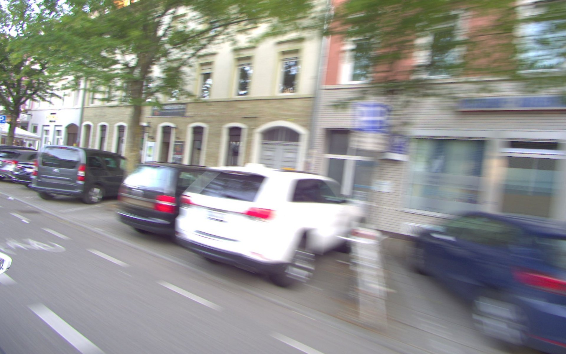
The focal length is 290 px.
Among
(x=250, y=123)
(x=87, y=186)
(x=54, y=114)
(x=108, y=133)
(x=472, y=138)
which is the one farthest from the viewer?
(x=54, y=114)

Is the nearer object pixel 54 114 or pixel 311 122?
pixel 311 122

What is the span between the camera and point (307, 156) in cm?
1126

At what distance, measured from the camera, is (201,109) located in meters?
14.7

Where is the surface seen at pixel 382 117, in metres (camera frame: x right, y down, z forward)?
(1.40, -0.92, 4.16)

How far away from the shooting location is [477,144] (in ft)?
28.3

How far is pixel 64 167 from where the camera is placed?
9027 millimetres

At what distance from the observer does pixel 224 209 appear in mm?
4012

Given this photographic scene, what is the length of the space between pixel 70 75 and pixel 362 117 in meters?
9.30

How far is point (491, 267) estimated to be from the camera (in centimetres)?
363

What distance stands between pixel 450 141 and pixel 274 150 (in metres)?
6.56

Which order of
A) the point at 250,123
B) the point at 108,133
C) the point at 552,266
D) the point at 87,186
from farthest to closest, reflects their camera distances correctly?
1. the point at 108,133
2. the point at 250,123
3. the point at 87,186
4. the point at 552,266

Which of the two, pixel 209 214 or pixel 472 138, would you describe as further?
pixel 472 138

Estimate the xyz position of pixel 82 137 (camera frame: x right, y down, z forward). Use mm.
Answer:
(-14688, -3300, 21158)

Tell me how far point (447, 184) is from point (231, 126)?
922 centimetres

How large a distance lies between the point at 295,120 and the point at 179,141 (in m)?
7.09

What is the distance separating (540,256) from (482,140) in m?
6.47

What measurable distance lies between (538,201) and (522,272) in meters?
6.31

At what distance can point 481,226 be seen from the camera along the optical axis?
4211 millimetres

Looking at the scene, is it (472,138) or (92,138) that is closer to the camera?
(472,138)

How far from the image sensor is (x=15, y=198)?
9311 mm

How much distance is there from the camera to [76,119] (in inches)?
854

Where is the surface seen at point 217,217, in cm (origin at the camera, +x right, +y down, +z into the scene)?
(-93, 44, 406)
